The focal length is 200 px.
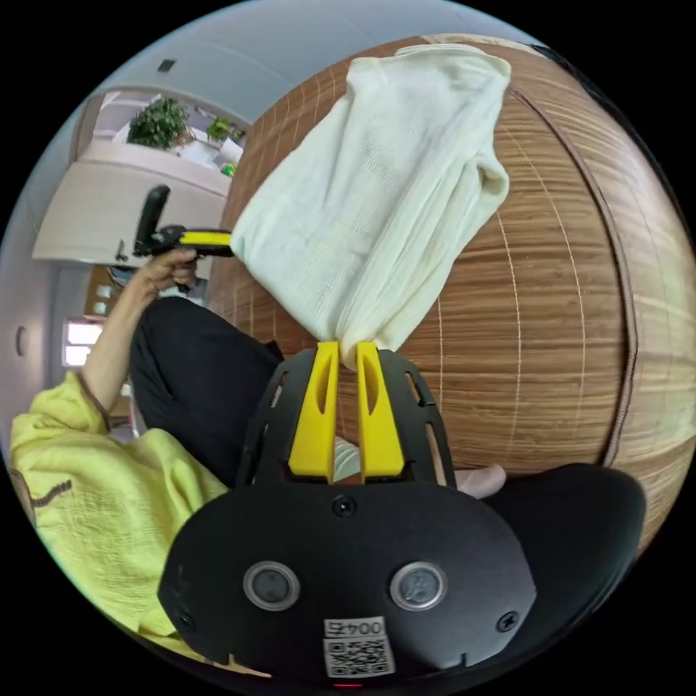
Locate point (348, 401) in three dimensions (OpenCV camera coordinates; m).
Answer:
(-0.004, 0.061, 0.251)

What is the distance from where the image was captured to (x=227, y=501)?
0.138ft

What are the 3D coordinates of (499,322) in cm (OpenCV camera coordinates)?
(12.4, -2.5, 14.2)

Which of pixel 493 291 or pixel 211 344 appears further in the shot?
pixel 211 344

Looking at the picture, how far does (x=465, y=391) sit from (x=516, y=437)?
0.067 metres

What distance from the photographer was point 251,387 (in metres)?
0.284

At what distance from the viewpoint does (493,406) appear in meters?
0.149

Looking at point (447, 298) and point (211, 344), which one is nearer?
point (447, 298)

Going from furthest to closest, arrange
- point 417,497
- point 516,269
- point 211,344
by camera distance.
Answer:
point 211,344 → point 516,269 → point 417,497

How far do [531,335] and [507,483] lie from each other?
0.142m

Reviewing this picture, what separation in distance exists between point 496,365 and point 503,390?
0.076 ft

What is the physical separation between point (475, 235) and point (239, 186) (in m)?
0.685

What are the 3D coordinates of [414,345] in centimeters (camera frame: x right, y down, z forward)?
(6.1, -0.7, 19.2)

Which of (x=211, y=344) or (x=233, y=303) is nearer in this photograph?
(x=211, y=344)

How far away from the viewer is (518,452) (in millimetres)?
133

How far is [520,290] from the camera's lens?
0.421 feet

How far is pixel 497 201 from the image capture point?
0.122 meters

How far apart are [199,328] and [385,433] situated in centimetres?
35.2

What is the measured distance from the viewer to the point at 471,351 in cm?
15.9

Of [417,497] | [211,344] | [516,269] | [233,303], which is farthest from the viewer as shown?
[233,303]

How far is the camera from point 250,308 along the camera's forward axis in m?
0.372

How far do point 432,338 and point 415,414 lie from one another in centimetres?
12.2

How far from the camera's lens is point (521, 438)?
0.132 metres
